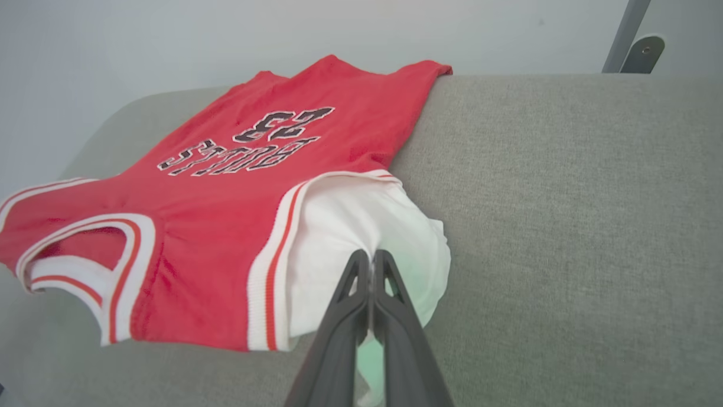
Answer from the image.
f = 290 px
> If I'm looking through this camera, how far away is pixel (x=261, y=31) in cm?
~53.5 cm
> depth of pixel (x=305, y=106)
(in cm)
~35.5 cm
> Pixel (x=188, y=111) or pixel (x=501, y=145): which one is nearer the camera?
pixel (x=501, y=145)
